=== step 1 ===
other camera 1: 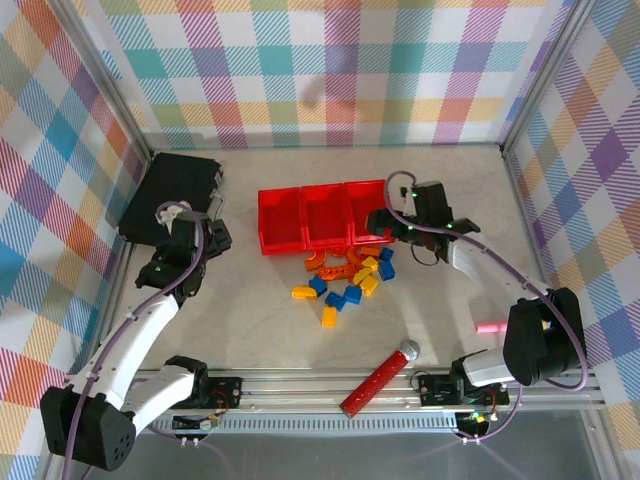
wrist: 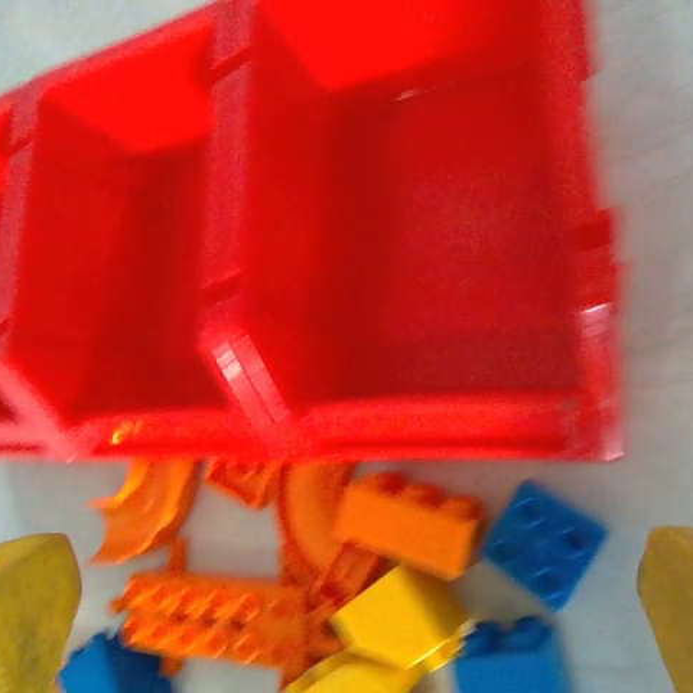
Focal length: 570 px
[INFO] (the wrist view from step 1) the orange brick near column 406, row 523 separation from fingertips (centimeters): 11
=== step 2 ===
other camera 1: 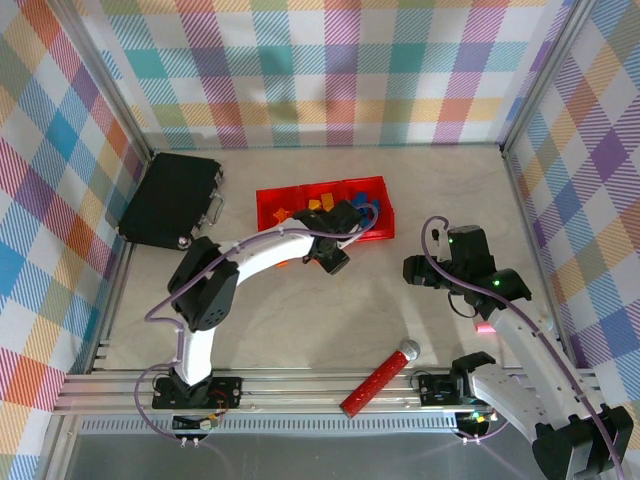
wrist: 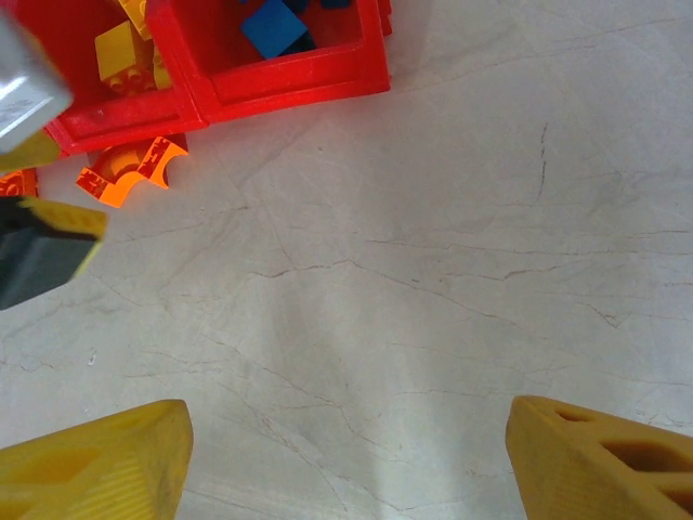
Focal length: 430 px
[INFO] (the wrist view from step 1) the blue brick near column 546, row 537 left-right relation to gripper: right
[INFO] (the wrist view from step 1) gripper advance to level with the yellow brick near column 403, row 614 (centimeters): 7
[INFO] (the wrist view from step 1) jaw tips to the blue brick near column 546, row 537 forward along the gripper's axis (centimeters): 7
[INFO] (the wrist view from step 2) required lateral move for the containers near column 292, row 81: left
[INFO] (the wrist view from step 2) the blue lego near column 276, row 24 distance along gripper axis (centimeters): 23
